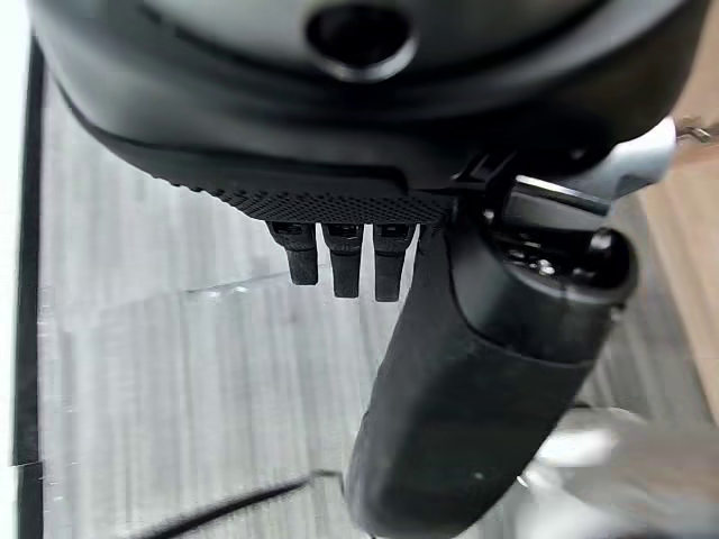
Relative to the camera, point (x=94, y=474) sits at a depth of 54.0 centimeters.
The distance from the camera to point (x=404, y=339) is 7.7 centimeters.
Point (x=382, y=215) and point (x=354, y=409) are 48.9 centimeters apart.
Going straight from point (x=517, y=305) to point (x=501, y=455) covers 3.8 centimeters.
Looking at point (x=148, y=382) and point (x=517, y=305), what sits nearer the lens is point (x=517, y=305).
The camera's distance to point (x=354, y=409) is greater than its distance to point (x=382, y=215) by 44.3 centimeters.
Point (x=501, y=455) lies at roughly 7.2 centimeters from the camera.
